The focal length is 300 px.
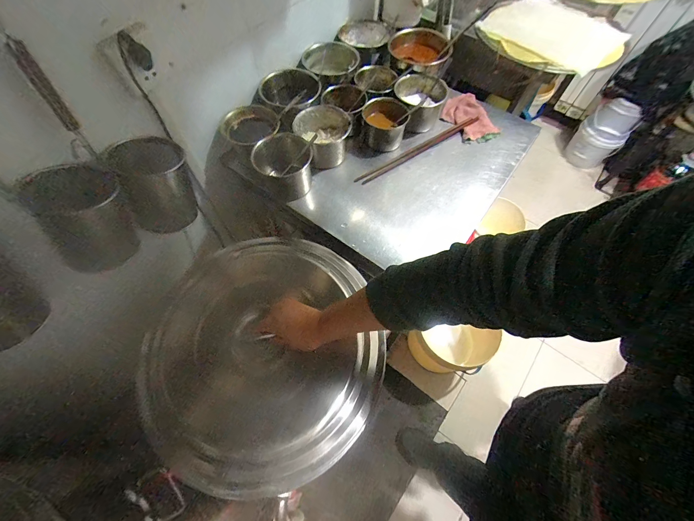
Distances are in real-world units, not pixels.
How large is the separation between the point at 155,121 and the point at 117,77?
8.4 centimetres

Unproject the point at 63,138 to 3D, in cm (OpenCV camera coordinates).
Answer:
(-47.6, -20.4, 49.9)

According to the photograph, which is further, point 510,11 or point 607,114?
point 607,114

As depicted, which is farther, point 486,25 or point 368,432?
point 368,432

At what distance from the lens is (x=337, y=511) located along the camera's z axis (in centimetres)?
107.9

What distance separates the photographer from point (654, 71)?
1.500 metres

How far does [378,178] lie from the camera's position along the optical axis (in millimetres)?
751

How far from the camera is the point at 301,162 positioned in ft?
2.494

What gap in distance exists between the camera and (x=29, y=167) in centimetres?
48.2

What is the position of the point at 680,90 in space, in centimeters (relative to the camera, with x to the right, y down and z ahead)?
(164.8, -84.0, 147.1)

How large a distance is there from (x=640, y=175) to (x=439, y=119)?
1.579m

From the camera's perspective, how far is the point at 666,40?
4.732 feet

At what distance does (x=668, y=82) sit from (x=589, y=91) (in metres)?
0.321

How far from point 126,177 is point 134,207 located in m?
0.060

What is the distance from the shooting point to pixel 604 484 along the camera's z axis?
504 millimetres

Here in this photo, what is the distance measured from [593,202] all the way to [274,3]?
2019 mm

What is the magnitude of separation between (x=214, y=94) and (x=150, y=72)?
159 millimetres

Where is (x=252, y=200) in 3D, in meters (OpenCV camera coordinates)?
(-0.261, -0.166, 0.819)

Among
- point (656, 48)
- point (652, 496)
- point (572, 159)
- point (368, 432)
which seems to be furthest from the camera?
point (572, 159)

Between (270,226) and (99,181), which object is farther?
(270,226)

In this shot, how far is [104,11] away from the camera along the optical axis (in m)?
0.463

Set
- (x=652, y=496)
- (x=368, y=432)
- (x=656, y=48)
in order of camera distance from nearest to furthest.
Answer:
(x=652, y=496)
(x=368, y=432)
(x=656, y=48)

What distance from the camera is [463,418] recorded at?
1.246m
